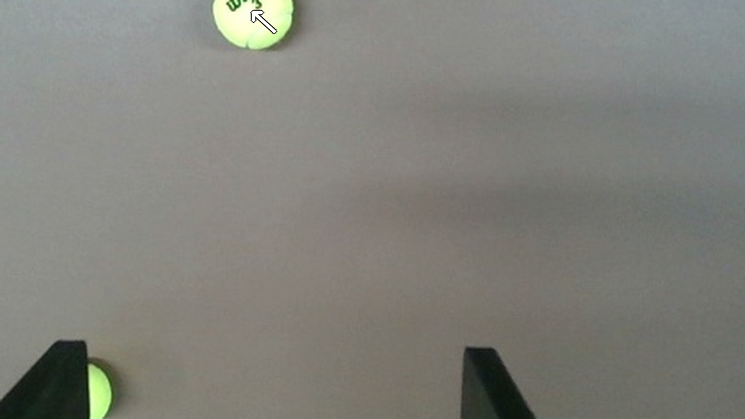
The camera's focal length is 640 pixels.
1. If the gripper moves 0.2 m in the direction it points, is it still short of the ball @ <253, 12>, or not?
Yes
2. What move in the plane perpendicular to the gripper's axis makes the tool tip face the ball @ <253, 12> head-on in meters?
0.043 to the left, then 0.139 up
